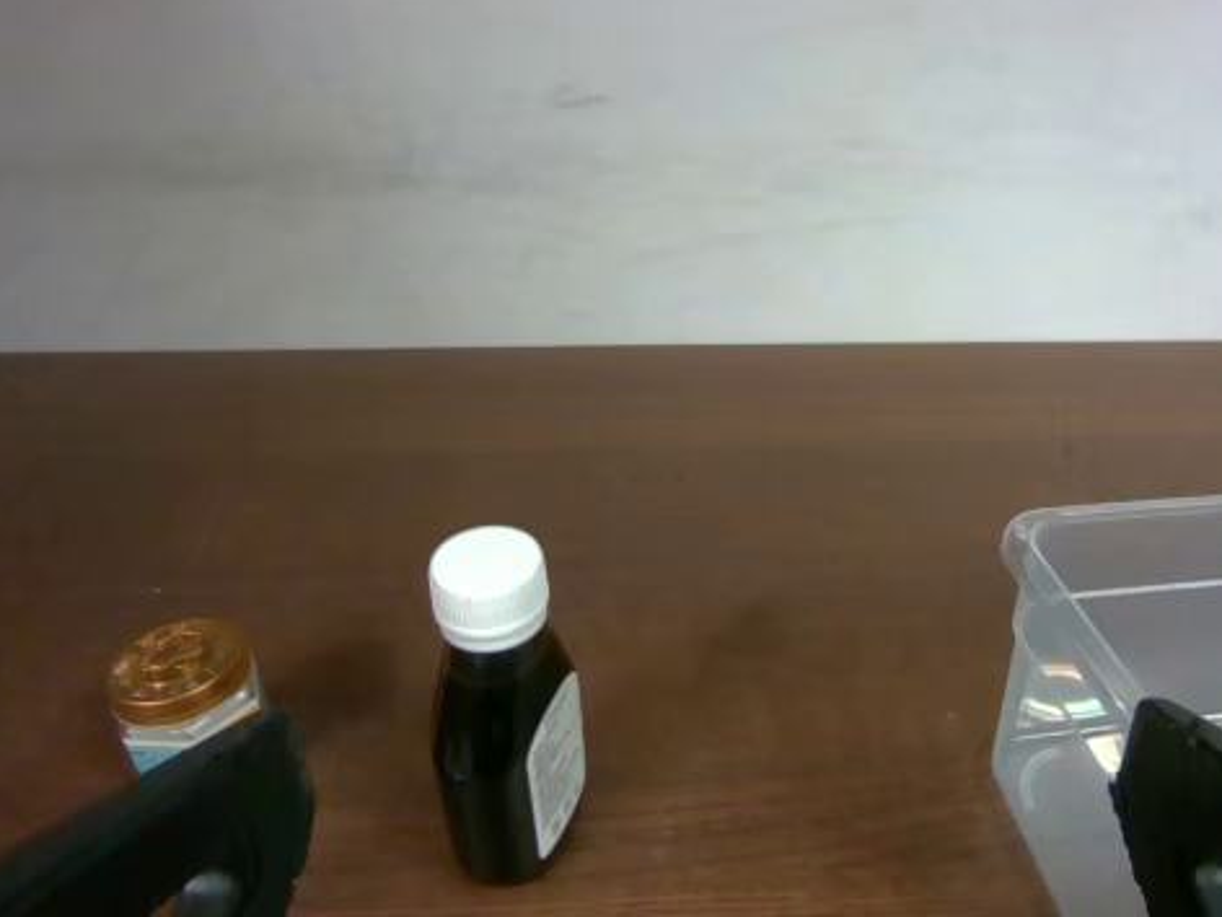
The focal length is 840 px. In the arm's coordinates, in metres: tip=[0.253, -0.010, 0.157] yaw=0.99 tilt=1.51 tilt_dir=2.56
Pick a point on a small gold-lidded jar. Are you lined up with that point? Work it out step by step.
Small gold-lidded jar: at (179, 698)
Where the gripper would land if lowered vertically: below the picture
Gap right in the picture: about -0.161 m
Gap up in the picture: about 0.116 m
Picture right, in the arm's axes = (cos(yaw), sin(yaw)) = (cos(0.99), sin(0.99)) = (0.549, 0.836)
Picture up, in the arm's axes = (-sin(yaw), cos(yaw)) = (-0.836, 0.549)
Move = gap right * picture right + gap up * picture up = -0.161 * (0.549, 0.836) + 0.116 * (-0.836, 0.549) = (-0.185, -0.071) m
Target = tip + move = (0.253, -0.010) + (-0.185, -0.071) = (0.068, -0.081) m
Length of the move = sqrt((-0.185)^2 + (-0.071)^2) = 0.198 m
Lined up (within 0.02 m)? 0.198 >= 0.02, so no
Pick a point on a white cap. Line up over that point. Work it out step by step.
White cap: at (490, 586)
Where the gripper would land if lowered vertically: below the picture
Gap right in the picture: about -0.056 m
Gap up in the picture: about 0.100 m
Picture right, in the arm's axes = (cos(yaw), sin(yaw)) = (cos(0.99), sin(0.99)) = (0.549, 0.836)
Picture up, in the arm's axes = (-sin(yaw), cos(yaw)) = (-0.836, 0.549)
Move = gap right * picture right + gap up * picture up = -0.056 * (0.549, 0.836) + 0.100 * (-0.836, 0.549) = (-0.114, 0.008) m
Target = tip + move = (0.253, -0.010) + (-0.114, 0.008) = (0.139, -0.002) m
Length of the move = sqrt((-0.114)^2 + 0.008^2) = 0.114 m
Lined up already (within 0.02 m)? 0.114 >= 0.02, so no
